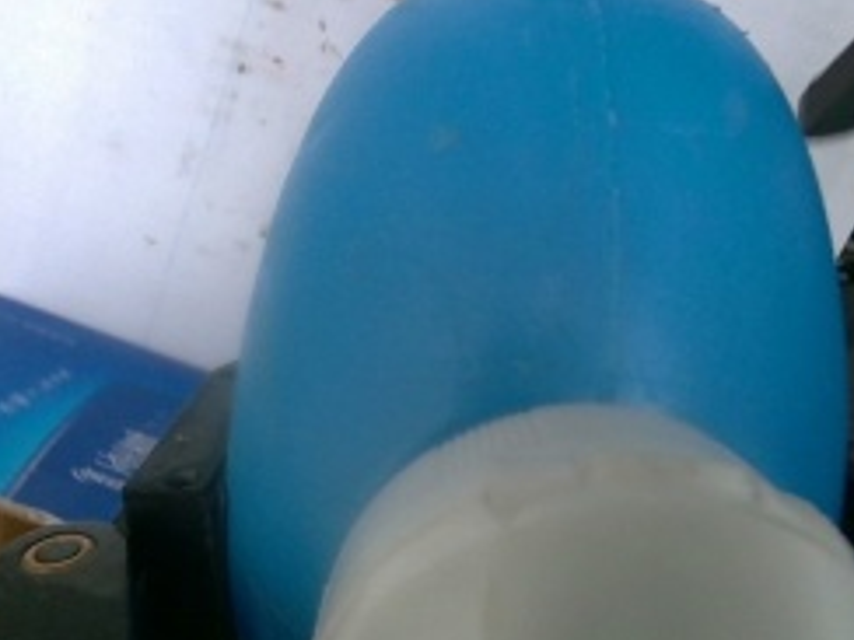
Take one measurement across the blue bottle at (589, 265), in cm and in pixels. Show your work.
Actual span ≈ 7.2 cm
Opposite edges: (234, 409), (812, 176)
Span in the image = √((812 - 234)² + (409 - 176)²) = 623 px
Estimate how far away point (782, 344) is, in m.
0.080
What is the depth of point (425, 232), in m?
0.079
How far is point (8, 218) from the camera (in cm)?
37.5
